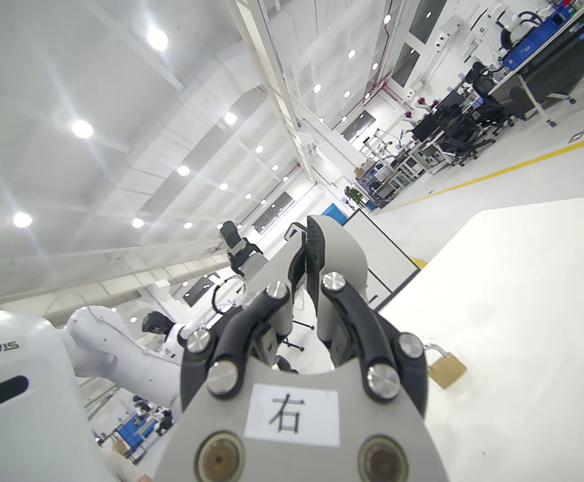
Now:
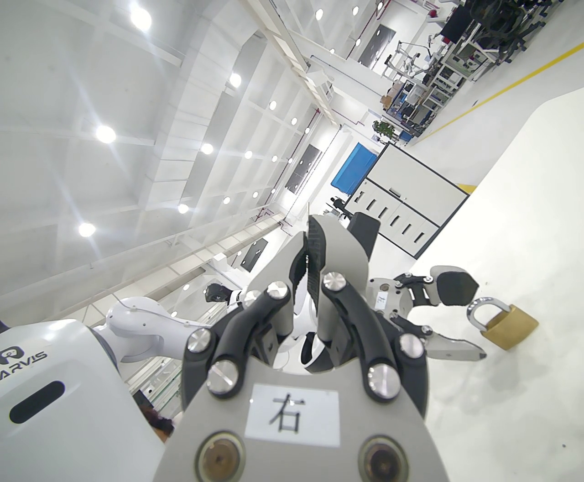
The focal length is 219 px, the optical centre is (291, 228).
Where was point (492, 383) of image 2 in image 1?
[432, 415]
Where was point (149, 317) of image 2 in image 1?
[111, 334]
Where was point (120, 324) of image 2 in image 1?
[83, 333]
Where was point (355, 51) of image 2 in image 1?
[340, 125]
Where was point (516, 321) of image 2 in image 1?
[451, 366]
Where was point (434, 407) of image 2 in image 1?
hidden
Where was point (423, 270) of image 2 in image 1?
hidden
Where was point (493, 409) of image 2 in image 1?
[433, 434]
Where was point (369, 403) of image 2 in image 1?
on the gripper
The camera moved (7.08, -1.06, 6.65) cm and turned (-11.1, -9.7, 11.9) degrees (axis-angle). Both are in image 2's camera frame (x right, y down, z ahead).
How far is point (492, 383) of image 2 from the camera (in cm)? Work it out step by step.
In image 1: (432, 415)
Lens distortion: too large to triangulate
Depth by eye ≈ 20.7 cm
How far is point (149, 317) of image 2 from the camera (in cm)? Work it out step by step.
In image 1: (111, 334)
Lens distortion: too large to triangulate
Depth by eye ≈ 51.5 cm
